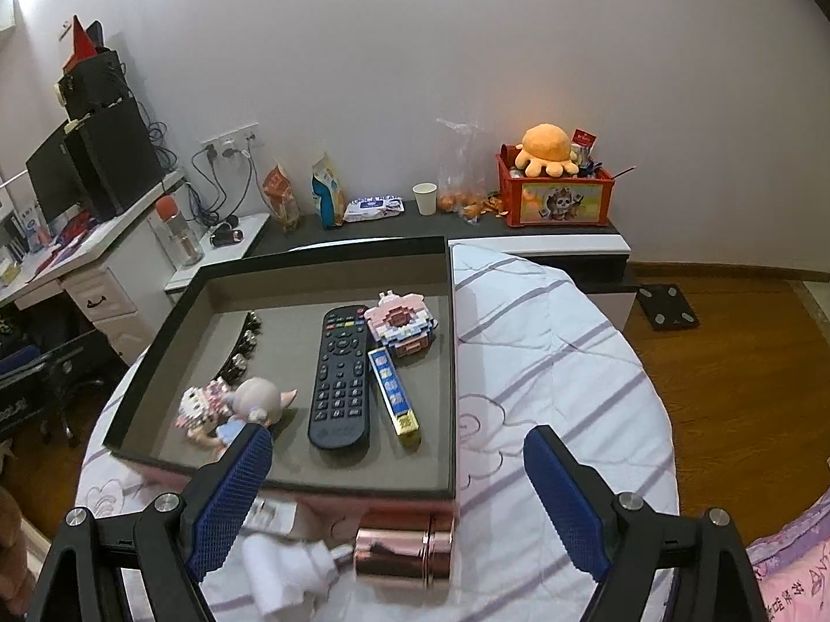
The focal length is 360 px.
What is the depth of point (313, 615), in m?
0.168
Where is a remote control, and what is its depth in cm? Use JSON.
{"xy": [339, 417], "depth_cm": 24.7}
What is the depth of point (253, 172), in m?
1.113
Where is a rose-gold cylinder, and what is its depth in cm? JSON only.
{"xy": [400, 550], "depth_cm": 16.2}
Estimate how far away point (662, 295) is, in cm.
119.0
